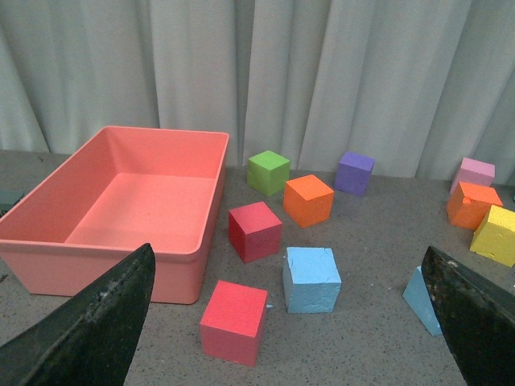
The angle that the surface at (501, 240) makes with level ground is 89°.
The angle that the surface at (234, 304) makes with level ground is 1°.
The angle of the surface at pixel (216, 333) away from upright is 1°.
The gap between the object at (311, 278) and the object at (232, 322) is 0.03 m.
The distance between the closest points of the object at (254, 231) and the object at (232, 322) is 0.09 m.
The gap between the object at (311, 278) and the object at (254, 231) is 0.05 m.
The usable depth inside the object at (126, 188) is 0.10 m.
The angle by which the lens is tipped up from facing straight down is 57°.
